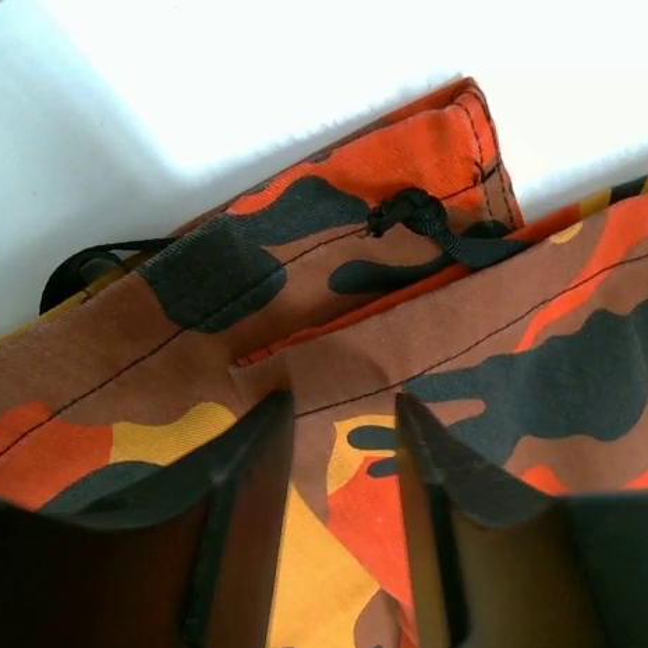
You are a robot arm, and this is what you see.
If the dark drawstring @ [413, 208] stays put, which way does the cloth @ [599, 358] go to reach it, right or left?
A: left B: right
A
moving the gripper 2 inches forward: do the fingertips end up short of the dark drawstring?
A: No B: Yes
A
If someone slid the dark drawstring over to the cloth @ [599, 358], would it travel up or down in the frame?
A: down B: up
A
